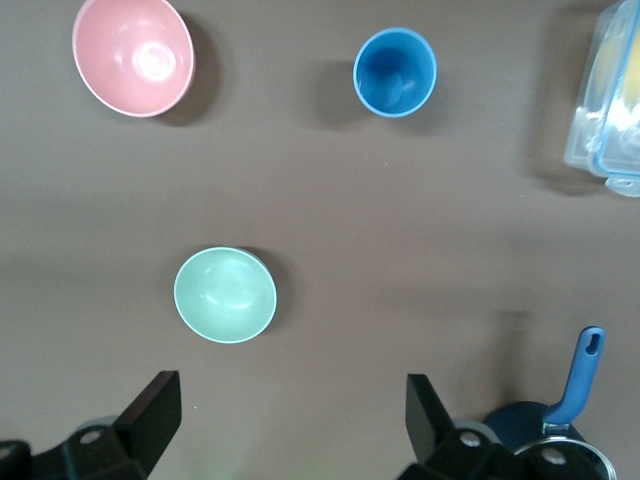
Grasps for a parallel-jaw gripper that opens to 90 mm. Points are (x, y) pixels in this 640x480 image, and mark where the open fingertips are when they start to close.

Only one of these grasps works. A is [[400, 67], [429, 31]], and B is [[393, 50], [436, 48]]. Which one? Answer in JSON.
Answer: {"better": "A", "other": "finger_hits_object"}

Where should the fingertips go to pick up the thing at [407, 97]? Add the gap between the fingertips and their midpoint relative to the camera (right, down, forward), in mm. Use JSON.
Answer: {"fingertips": [[355, 45], [438, 66]], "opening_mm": 90, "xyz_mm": [78, -195, 404]}

